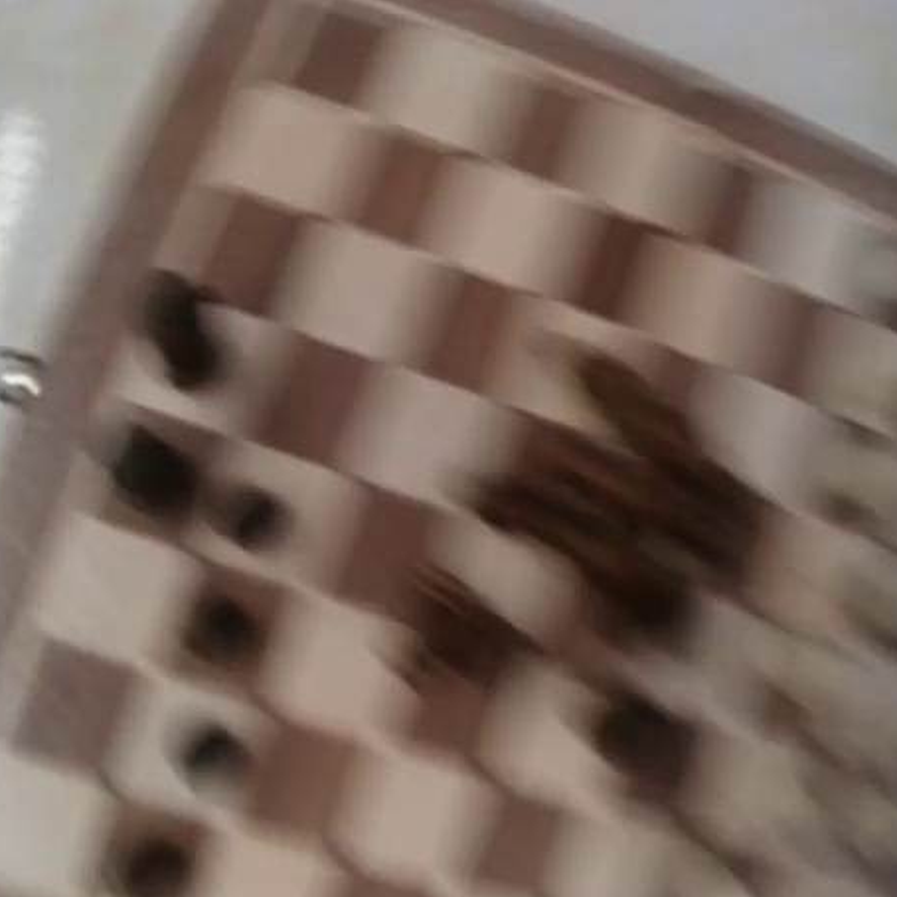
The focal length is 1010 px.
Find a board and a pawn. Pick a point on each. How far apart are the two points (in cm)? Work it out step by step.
Board: pixel (176, 739), depth ≈ 23.6 cm
Pawn: pixel (155, 477), depth ≈ 24.1 cm
Offset in the image plane ≈ 6.4 cm
Depth offset = 24.1 - 23.6 = 0.5 cm
Total distance = √(offset in the image plane² + depth offset²) = √(6.4² + 0.5²) = 6.4 cm
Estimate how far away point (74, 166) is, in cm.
26.8
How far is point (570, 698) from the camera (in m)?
0.249
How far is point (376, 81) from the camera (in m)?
0.255
